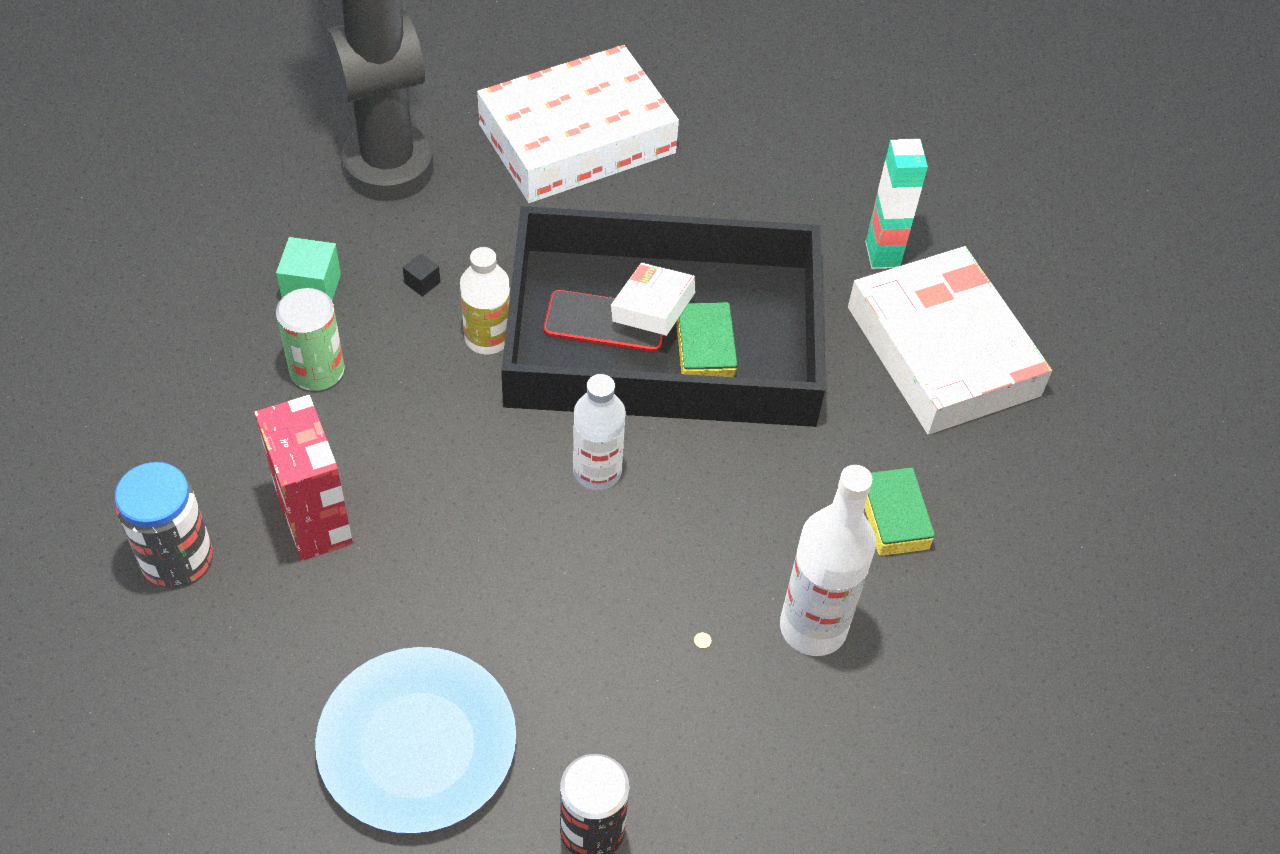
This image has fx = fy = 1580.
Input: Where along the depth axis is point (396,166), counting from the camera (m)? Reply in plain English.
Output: Along the camera's viewing axis, point (396,166) is 2.1 m out.
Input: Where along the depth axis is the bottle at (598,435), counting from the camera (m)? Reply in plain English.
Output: Along the camera's viewing axis, the bottle at (598,435) is 1.8 m out.
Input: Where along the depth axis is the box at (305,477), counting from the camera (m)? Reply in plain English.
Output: Along the camera's viewing axis, the box at (305,477) is 1.7 m out.
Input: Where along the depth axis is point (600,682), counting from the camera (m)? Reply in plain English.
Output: Along the camera's viewing axis, point (600,682) is 1.7 m out.
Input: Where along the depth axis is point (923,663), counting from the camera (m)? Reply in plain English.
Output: Along the camera's viewing axis, point (923,663) is 1.7 m out.
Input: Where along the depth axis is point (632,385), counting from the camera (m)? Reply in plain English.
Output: Along the camera's viewing axis, point (632,385) is 1.9 m out.
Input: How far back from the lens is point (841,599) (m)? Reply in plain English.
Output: Looking through the camera, point (841,599) is about 1.6 m away.
